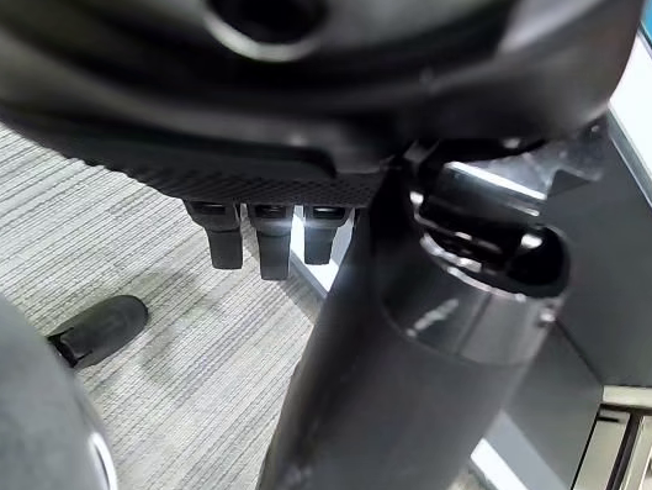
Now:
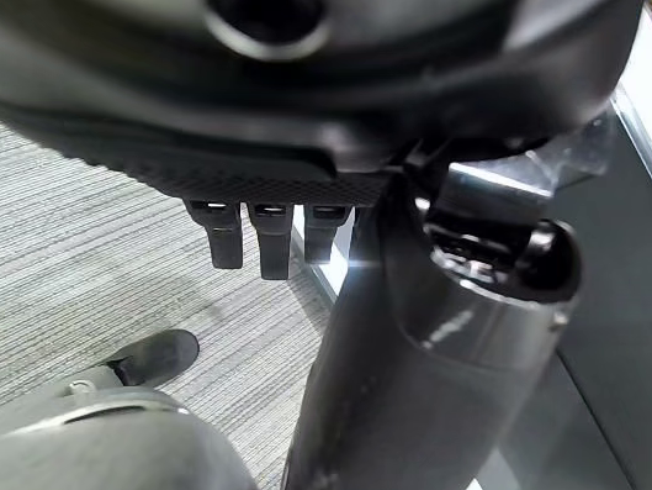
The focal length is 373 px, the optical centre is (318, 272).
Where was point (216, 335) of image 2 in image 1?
[164, 295]
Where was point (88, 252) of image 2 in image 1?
[5, 230]
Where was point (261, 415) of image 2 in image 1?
[226, 365]
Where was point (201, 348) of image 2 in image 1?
[150, 311]
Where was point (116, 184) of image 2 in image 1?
[20, 153]
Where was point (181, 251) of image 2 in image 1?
[109, 214]
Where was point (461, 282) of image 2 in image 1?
moved
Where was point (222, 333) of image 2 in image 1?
[170, 293]
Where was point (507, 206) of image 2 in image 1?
on the gripper
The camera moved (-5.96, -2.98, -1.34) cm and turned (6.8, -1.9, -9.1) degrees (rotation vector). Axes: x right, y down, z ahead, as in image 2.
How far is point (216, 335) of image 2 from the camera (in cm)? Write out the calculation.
Match in image 1: (164, 295)
Lens distortion: small
Corrected for the turn = (164, 295) rotated by (-6.8, 1.9, 9.1) degrees = (172, 315)
Parallax in x = 172 - 216 = -44 px
Pixels from centre = 172 - 318 = -146 px
Depth = (focal length * move right - pixels from centre * move ahead) / parallax = (373 * (-5.96) - (-146) * (-1.34)) / (-44) = (-2223.08 - 195.64) / (-44) = -2418.72 / (-44) = 55.0 cm
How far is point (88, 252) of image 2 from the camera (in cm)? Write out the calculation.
Match in image 1: (5, 230)
Lens distortion: small
Corrected for the turn = (5, 230) rotated by (-6.8, 1.9, 9.1) degrees = (36, 229)
Parallax in x = 36 - 88 = -52 px
Pixels from centre = 36 - 318 = -282 px
Depth = (focal length * move right - pixels from centre * move ahead) / parallax = (373 * (-5.96) - (-282) * (-1.34)) / (-52) = (-2223.08 - 377.88) / (-52) = -2600.96 / (-52) = 50.0 cm
